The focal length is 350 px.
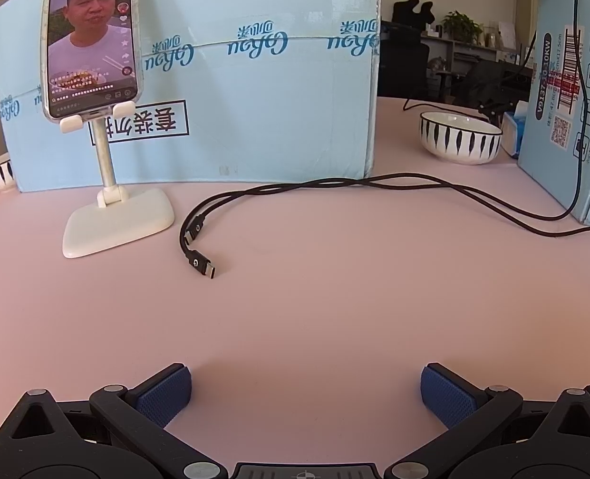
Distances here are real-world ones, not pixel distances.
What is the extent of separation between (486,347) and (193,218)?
0.228m

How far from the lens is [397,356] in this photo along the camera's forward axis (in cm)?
15.6

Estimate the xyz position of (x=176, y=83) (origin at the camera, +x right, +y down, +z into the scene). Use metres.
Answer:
(-0.111, -0.149, 0.299)

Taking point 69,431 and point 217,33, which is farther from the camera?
point 217,33

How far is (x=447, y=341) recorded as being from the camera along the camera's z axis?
6.37 inches

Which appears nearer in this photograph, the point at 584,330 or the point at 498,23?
the point at 584,330

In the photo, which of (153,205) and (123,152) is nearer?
(153,205)

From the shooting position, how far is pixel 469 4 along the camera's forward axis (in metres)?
2.804

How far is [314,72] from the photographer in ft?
0.910

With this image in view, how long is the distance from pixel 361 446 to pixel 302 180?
0.253 metres

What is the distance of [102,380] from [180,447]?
109mm

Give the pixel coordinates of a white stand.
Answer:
(120, 221)

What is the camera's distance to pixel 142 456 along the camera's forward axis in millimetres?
61

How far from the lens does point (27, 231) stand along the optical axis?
0.287m

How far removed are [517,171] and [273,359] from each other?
0.412 m

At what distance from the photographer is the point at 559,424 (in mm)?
59

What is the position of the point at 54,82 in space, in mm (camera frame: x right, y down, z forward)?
(-181, -125, 205)

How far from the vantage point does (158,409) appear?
0.103m
